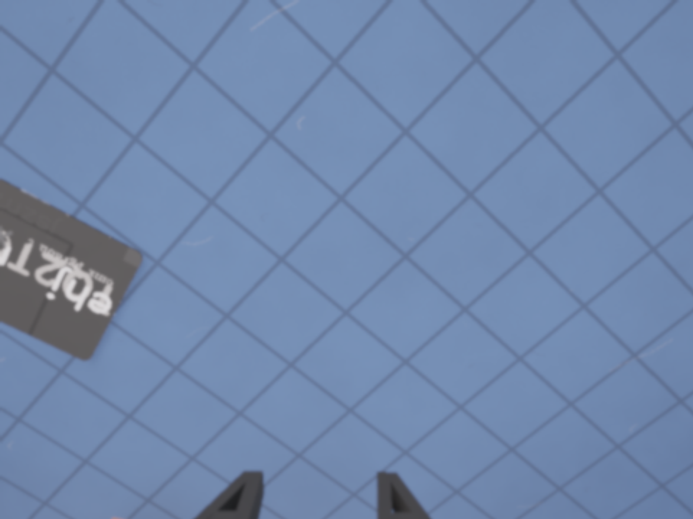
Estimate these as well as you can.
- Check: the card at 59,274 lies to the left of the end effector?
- yes
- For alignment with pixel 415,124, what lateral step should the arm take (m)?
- right 0.024 m
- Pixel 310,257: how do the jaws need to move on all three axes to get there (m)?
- left 0.013 m, up 0.006 m, forward 0.117 m
